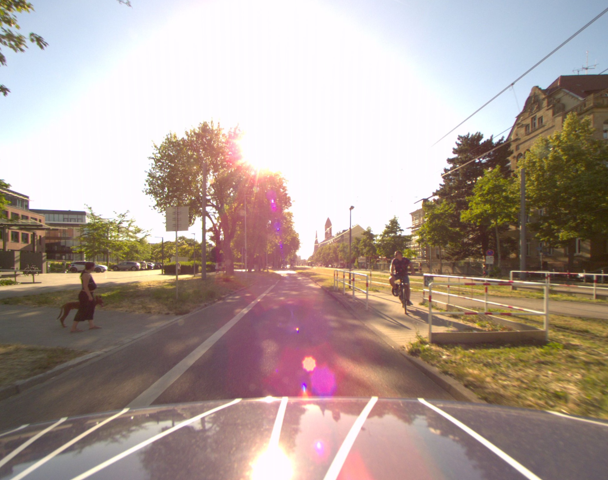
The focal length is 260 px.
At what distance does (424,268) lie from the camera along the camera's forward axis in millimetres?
49701

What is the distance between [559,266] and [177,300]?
38.5m

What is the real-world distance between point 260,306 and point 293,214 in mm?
56754

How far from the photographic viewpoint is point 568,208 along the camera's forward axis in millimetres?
24108

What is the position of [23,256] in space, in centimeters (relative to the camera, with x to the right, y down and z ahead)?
(-3159, 182, 2731)

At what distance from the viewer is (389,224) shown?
5237cm

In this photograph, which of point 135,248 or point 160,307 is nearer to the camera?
point 160,307

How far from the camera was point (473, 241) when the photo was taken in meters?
39.4

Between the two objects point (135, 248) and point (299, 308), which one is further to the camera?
point (135, 248)

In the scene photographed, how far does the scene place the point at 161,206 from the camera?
90.2 feet

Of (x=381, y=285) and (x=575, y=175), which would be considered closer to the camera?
(x=381, y=285)

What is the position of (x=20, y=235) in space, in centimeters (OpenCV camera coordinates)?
(-5922, -88, 5110)

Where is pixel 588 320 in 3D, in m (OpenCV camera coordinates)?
(7.32, 2.12, 7.24)

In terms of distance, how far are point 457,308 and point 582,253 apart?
1351 inches

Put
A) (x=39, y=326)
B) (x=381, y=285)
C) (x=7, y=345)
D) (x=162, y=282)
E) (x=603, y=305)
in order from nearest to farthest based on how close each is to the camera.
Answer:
(x=7, y=345), (x=39, y=326), (x=603, y=305), (x=381, y=285), (x=162, y=282)

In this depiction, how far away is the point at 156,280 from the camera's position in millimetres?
21150

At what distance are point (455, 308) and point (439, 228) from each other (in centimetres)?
2914

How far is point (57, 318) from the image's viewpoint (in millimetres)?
7141

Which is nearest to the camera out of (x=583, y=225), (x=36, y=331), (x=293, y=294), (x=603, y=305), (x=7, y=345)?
(x=7, y=345)

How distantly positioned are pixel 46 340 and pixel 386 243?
166ft

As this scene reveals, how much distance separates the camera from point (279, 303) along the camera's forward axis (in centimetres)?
1120

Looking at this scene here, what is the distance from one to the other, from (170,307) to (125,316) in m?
1.38

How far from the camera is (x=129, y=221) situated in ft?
165
